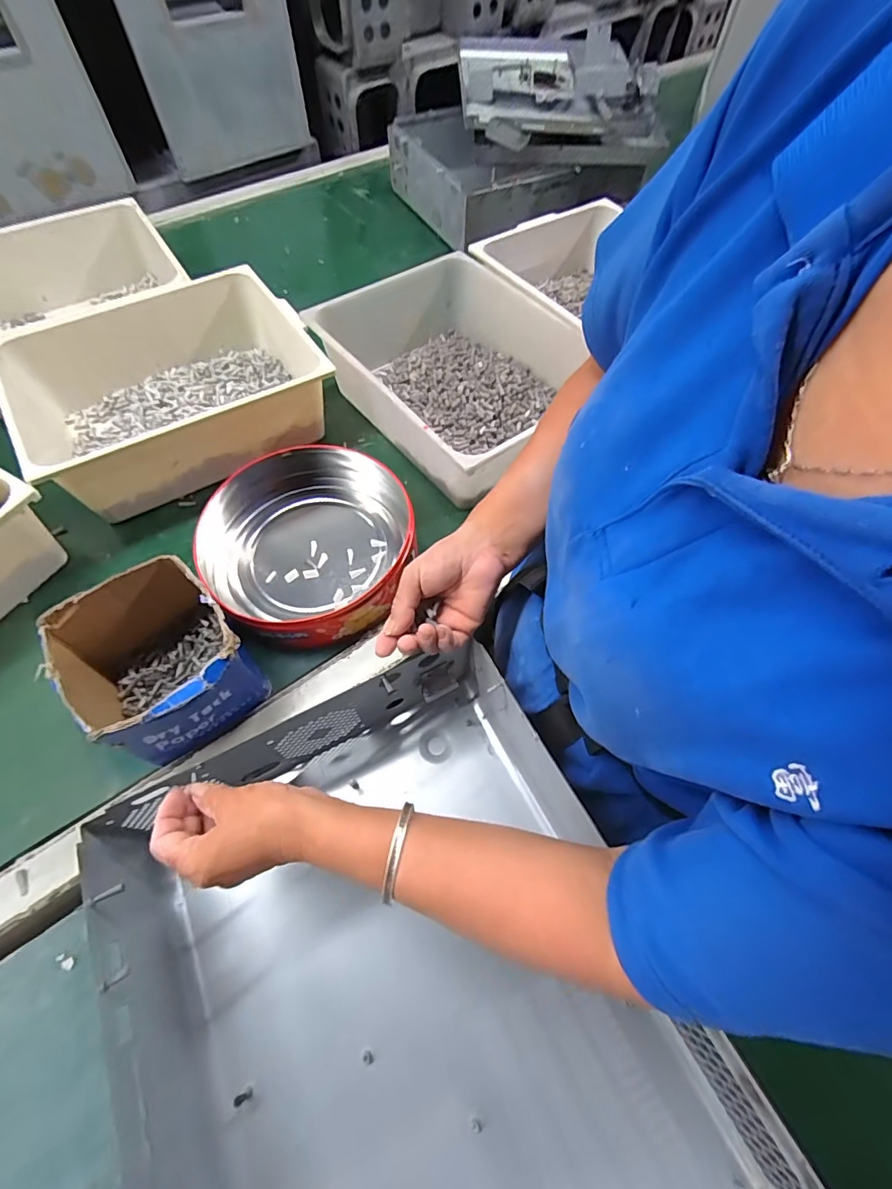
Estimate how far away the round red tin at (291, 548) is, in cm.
58.4
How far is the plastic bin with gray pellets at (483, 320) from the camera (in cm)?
66.9
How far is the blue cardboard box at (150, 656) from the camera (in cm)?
45.8
